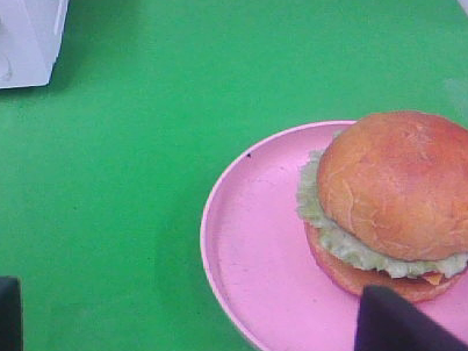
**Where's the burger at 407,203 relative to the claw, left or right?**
right

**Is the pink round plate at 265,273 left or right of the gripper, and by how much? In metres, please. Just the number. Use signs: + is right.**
0.052

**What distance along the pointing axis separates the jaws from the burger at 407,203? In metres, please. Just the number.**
0.179

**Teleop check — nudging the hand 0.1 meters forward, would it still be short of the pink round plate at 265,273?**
yes

